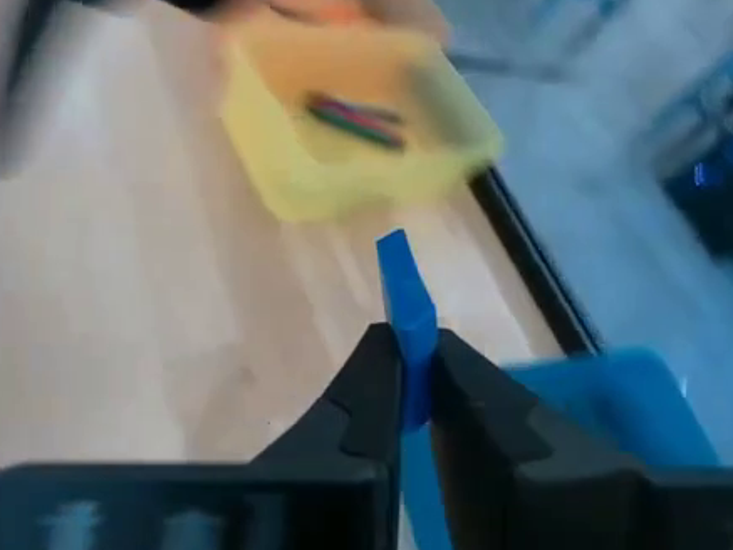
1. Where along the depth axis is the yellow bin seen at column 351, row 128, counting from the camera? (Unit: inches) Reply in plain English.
Along the camera's viewing axis, the yellow bin seen at column 351, row 128 is 17.2 inches out.
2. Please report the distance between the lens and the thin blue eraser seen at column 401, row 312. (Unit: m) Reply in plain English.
In this image, the depth of the thin blue eraser seen at column 401, row 312 is roughly 0.099 metres.
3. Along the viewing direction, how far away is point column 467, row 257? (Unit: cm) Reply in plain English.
Looking through the camera, point column 467, row 257 is about 42.8 centimetres away.
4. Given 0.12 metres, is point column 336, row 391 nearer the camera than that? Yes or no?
Yes.
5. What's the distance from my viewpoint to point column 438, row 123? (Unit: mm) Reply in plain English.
The estimated depth of point column 438, row 123 from the camera is 461 millimetres.
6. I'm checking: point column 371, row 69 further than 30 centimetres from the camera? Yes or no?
Yes.
